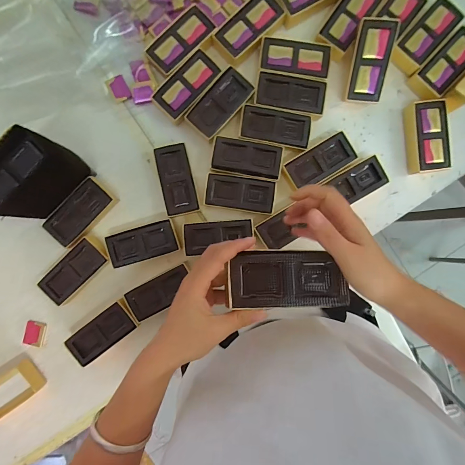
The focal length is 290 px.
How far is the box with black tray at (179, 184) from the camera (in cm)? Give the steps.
Endpoints: (168, 145), (184, 213)
Real size: about 11.6 cm
Apparent size = sqrt((184 - 168)^2 + (213 - 145)^2) = 70 px
Depth = focal length * real size / apparent size = 290 * 11.6 / 70 = 48.1 cm
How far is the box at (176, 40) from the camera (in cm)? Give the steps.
Endpoints: (153, 65), (205, 14)
Real size: about 12.0 cm
Apparent size = sqrt((205 - 153)^2 + (65 - 14)^2) = 73 px
Depth = focal length * real size / apparent size = 290 * 12.0 / 73 = 47.7 cm
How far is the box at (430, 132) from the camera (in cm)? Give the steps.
Endpoints: (423, 100), (430, 171)
Real size: about 12.1 cm
Apparent size = sqrt((430 - 423)^2 + (171 - 100)^2) = 71 px
Depth = focal length * real size / apparent size = 290 * 12.1 / 71 = 49.4 cm
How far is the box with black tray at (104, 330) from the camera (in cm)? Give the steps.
Endpoints: (72, 355), (128, 313)
Real size: about 11.7 cm
Apparent size = sqrt((128 - 72)^2 + (355 - 313)^2) = 70 px
Depth = focal length * real size / apparent size = 290 * 11.7 / 70 = 48.5 cm
